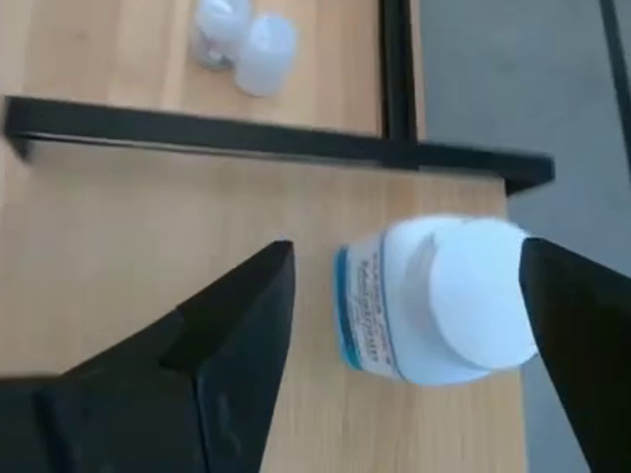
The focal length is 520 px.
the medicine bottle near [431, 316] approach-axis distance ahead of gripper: 15 mm
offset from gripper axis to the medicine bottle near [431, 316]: 7 mm to the right and 22 mm down
